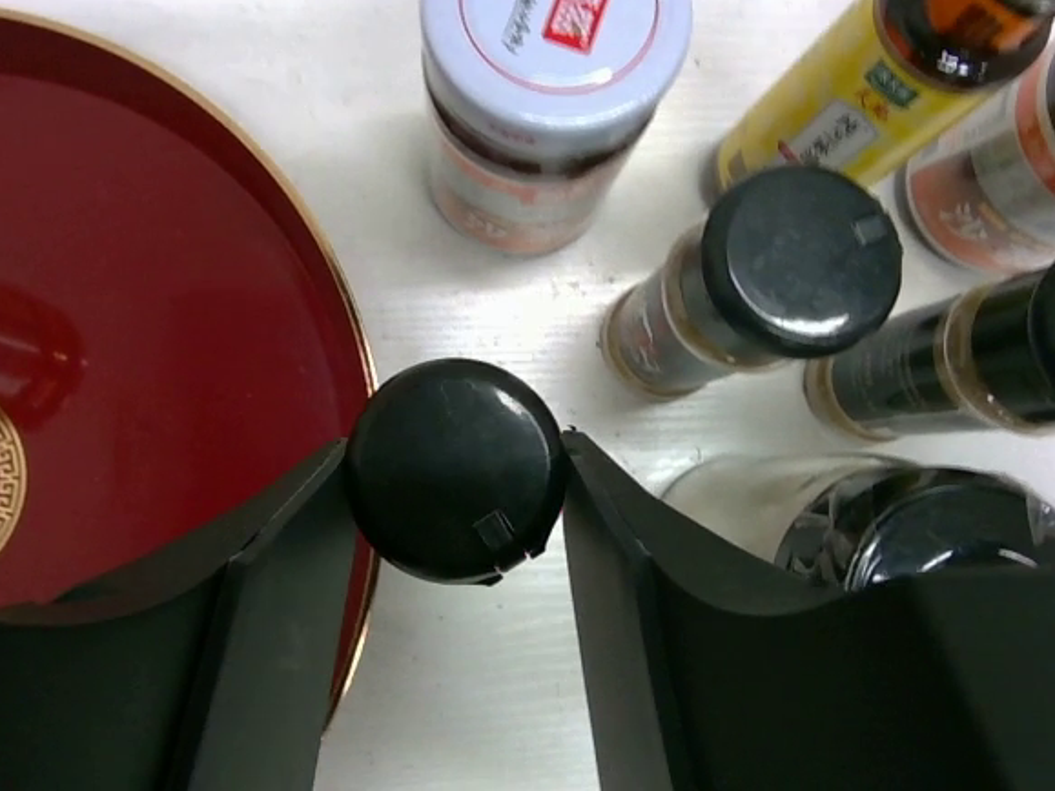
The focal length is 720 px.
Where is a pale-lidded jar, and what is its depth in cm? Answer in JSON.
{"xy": [553, 44], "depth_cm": 15.6}
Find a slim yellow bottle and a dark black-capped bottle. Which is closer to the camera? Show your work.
Slim yellow bottle: pixel (844, 99), depth ≈ 17.2 cm
Dark black-capped bottle: pixel (456, 469), depth ≈ 13.0 cm
Depths: 13.0 < 17.2
Closer to the camera: dark black-capped bottle
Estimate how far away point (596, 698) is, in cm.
11.6
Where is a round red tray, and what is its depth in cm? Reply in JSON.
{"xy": [170, 281], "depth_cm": 23.6}
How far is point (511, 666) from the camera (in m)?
0.23
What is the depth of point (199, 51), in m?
0.25
